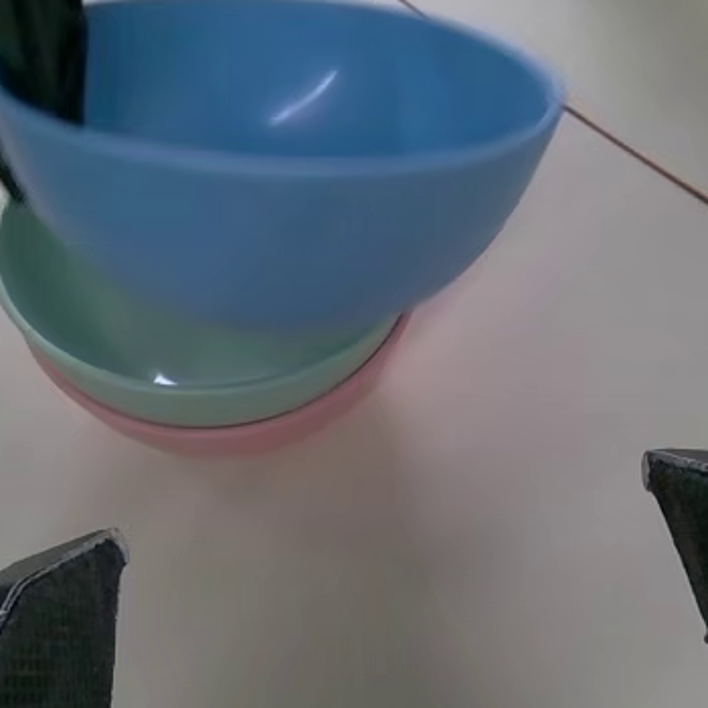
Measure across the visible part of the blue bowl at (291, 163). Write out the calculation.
Physical size: about 10.7 cm
Edge pixels: (1, 145), (528, 178)
Size in pixels = sqrt((528 - 1)^2 + (178 - 145)^2) = 528 px
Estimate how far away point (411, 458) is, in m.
0.272
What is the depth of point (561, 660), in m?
0.245
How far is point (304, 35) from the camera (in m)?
0.236
